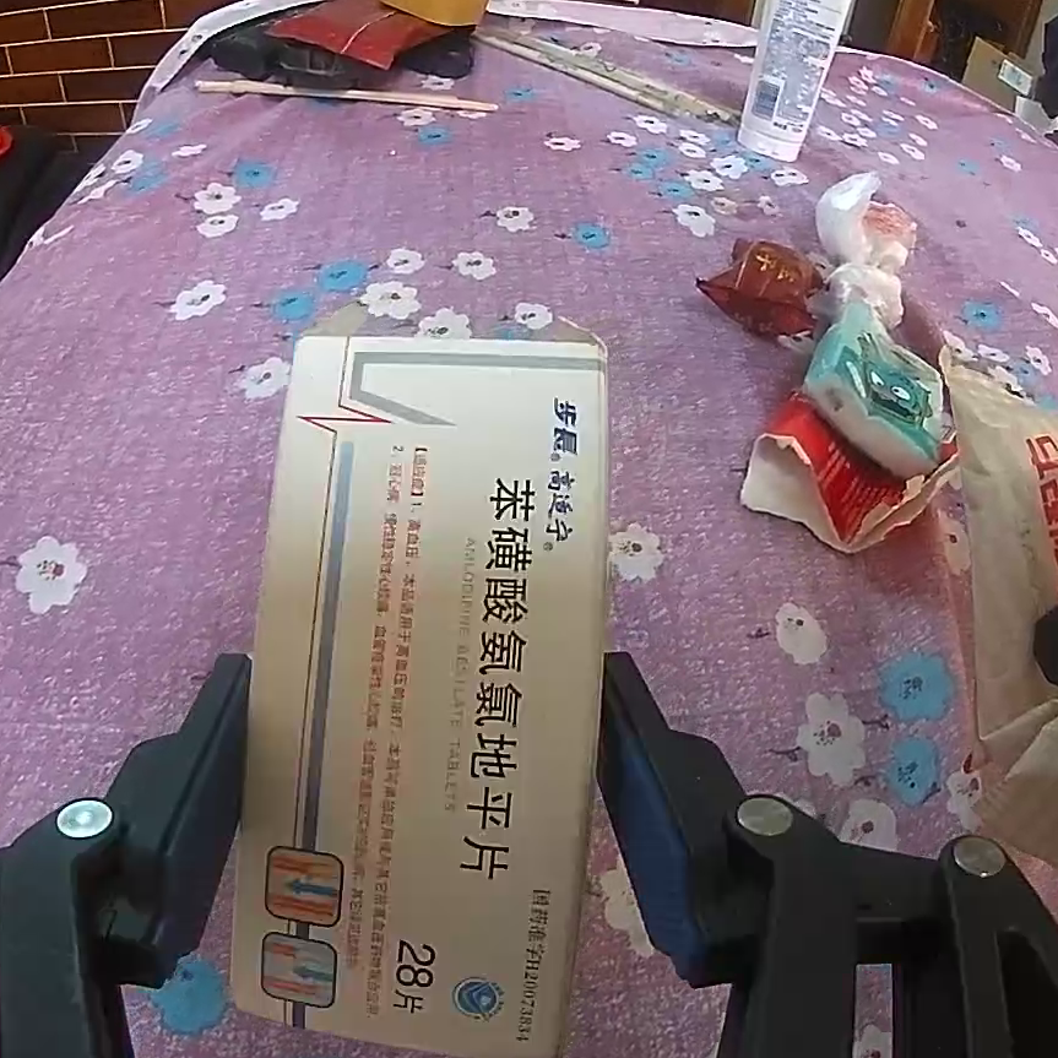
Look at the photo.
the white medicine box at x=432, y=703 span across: 49 mm.
